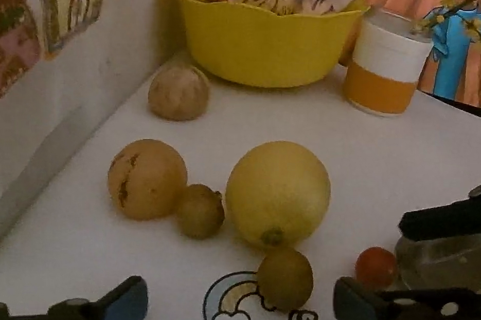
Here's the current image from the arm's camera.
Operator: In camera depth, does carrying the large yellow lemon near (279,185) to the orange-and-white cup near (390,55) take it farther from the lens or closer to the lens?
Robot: Farther
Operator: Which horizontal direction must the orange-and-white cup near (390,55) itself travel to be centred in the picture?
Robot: Left
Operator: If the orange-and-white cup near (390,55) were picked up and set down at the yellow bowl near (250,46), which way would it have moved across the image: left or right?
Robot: Left
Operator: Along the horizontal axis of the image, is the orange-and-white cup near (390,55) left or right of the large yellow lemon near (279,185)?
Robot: Right
